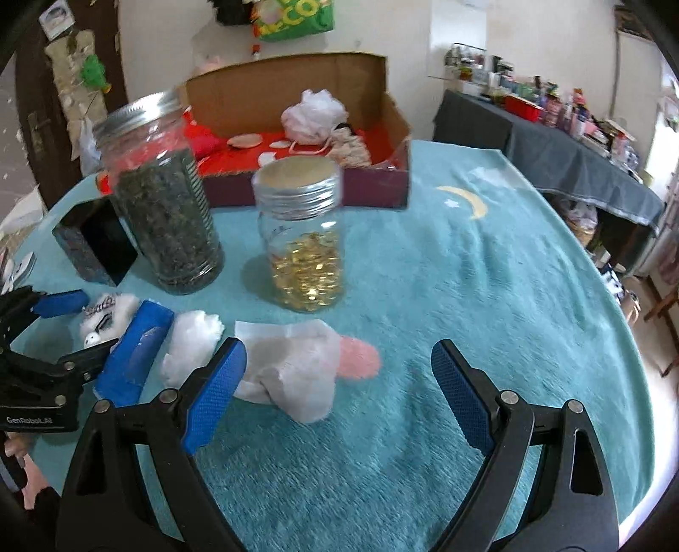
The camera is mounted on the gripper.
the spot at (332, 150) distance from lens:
28.2 cm
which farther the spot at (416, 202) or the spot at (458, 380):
The spot at (416, 202)
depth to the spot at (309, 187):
10.1 cm
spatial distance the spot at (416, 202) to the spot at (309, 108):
20.9 cm
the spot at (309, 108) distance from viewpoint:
31.0 cm
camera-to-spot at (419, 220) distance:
21.5 cm
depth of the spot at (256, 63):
31.9 cm
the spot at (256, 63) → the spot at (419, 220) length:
37.7 cm
